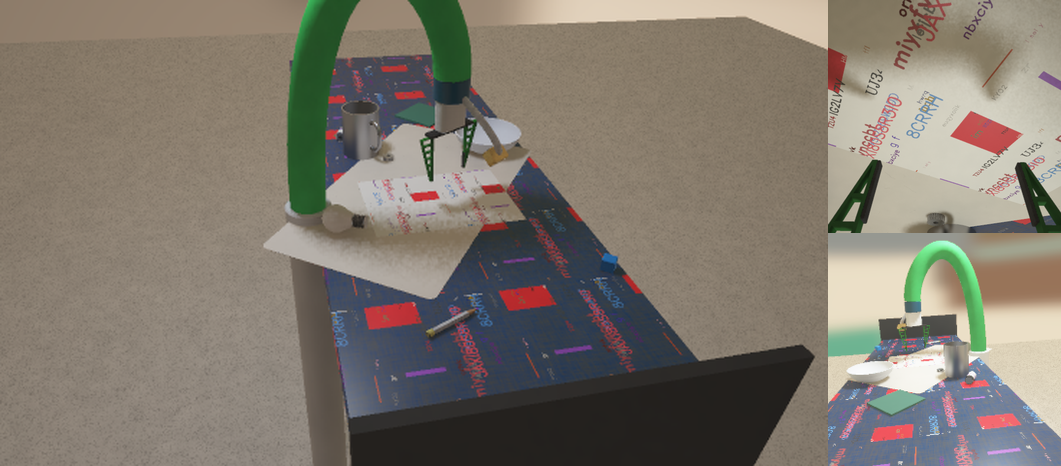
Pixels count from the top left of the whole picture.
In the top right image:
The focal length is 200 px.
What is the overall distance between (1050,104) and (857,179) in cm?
21.7

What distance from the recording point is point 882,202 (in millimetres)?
271

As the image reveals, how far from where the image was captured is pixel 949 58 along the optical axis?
134mm

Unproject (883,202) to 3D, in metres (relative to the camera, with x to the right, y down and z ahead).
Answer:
(-0.082, 0.116, 0.271)

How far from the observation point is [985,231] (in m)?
0.333

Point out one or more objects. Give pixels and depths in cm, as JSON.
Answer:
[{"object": "gear", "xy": [935, 219], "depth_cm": 28.3}]

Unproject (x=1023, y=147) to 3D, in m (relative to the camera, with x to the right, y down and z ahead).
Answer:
(0.075, 0.030, 0.192)

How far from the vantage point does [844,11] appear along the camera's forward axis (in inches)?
4.55

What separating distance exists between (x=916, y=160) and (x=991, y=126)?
8.5 cm

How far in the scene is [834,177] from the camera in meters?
0.232

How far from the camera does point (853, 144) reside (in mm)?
193

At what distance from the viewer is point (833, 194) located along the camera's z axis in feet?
0.848

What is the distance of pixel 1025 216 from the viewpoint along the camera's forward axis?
0.292m

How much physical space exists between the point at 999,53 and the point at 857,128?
133 mm
